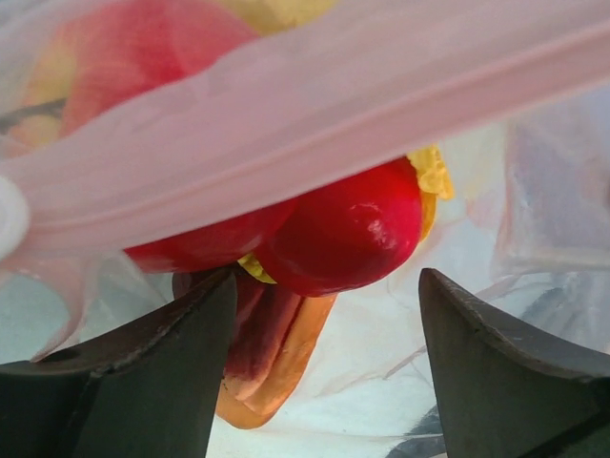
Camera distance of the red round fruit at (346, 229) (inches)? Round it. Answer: 5 inches.
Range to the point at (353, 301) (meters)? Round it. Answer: Depth: 0.30 meters.
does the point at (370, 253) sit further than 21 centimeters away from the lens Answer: No
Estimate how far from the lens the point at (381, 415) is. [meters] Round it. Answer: 0.30 meters from the camera.
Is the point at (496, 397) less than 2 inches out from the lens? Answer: No
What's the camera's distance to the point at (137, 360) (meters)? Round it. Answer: Somewhere near 0.08 meters.
